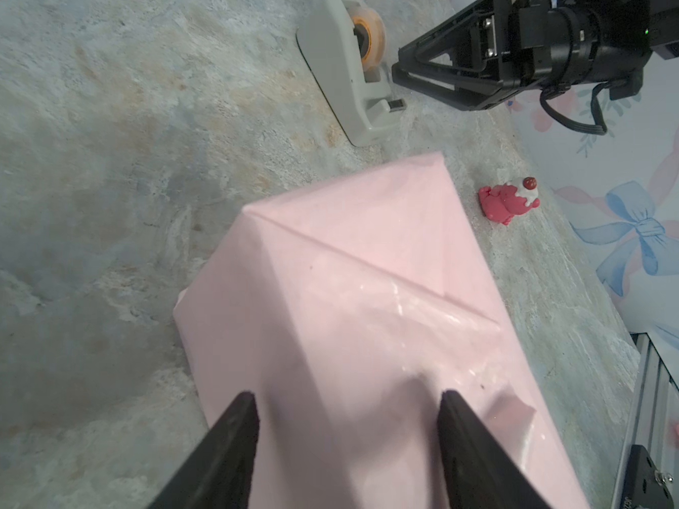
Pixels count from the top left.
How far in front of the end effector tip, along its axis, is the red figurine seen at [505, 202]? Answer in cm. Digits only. 27.3
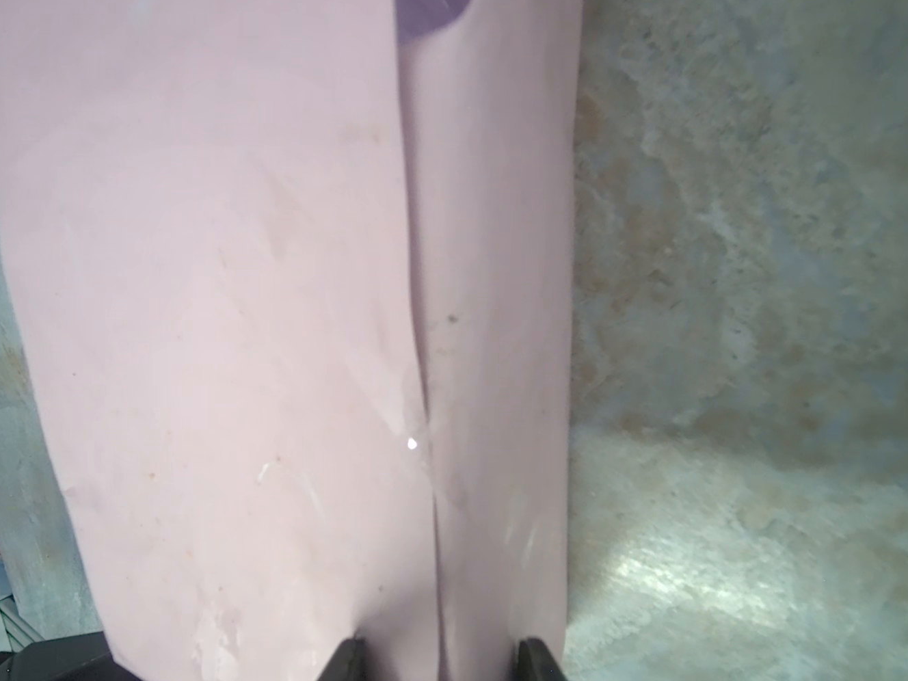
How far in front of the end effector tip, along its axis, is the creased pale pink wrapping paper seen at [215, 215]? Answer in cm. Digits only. 2.5
